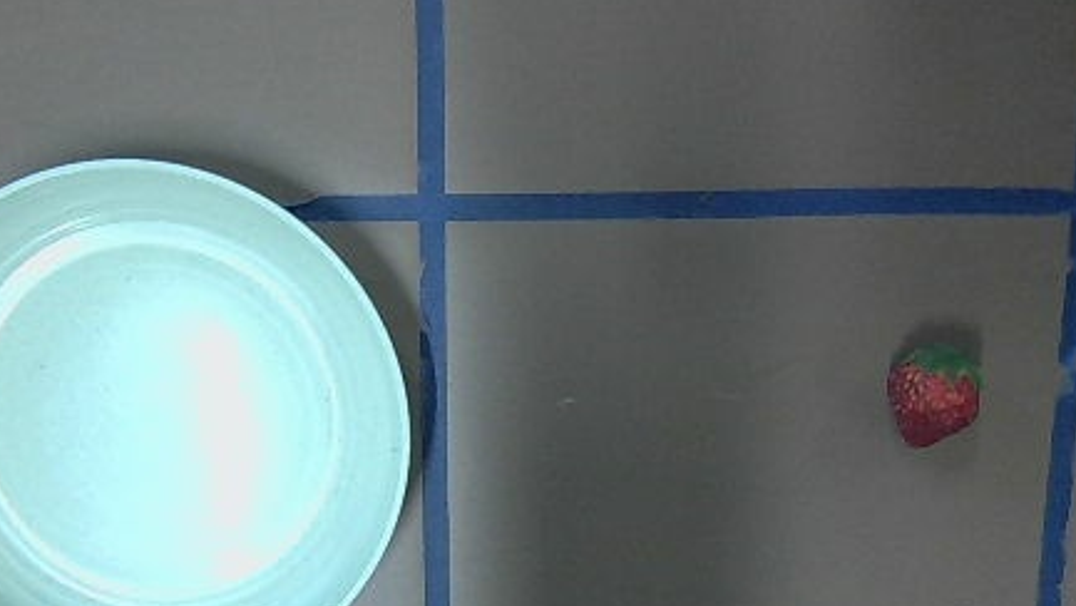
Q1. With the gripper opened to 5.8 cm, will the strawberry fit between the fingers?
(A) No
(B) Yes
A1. (B)

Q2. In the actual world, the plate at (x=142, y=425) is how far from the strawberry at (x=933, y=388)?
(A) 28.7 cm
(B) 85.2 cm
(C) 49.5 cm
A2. (A)

